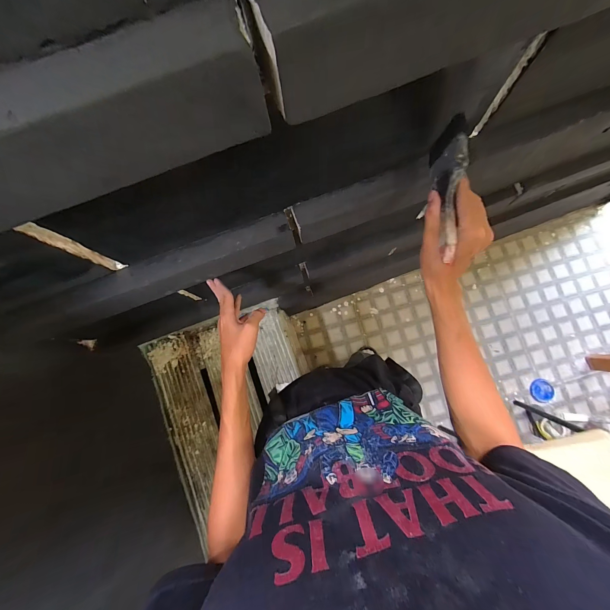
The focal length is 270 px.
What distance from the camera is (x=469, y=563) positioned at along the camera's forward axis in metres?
0.164

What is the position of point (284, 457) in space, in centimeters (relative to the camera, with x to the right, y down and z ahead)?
(-2.6, 19.0, 34.2)

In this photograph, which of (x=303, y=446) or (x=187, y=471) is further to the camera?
(x=187, y=471)

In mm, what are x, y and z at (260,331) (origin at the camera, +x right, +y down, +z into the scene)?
(-159, 94, 970)

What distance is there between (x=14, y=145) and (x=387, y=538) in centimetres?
37.3

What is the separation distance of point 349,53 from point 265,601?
0.384 metres

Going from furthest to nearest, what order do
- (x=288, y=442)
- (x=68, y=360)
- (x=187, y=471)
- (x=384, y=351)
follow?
(x=384, y=351) > (x=187, y=471) > (x=68, y=360) > (x=288, y=442)

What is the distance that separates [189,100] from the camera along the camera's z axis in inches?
7.78

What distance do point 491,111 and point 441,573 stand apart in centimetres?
55.0

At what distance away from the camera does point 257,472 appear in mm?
362

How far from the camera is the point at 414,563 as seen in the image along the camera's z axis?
0.171 m

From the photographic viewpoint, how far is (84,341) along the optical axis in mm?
693

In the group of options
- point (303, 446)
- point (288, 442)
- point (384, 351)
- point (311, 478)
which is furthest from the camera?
point (384, 351)

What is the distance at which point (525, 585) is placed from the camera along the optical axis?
0.151 m

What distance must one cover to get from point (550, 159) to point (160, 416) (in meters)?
1.275

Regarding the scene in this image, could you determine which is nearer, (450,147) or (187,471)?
(450,147)

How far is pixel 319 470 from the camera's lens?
266 mm

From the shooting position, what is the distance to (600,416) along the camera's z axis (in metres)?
1.440

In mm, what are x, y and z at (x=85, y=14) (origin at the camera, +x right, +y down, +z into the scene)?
(-135, -179, 169)

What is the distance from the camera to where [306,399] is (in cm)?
48.1

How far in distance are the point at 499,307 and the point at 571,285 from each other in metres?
0.399

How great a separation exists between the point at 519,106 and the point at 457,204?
214 millimetres

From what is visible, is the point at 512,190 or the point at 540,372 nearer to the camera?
the point at 512,190
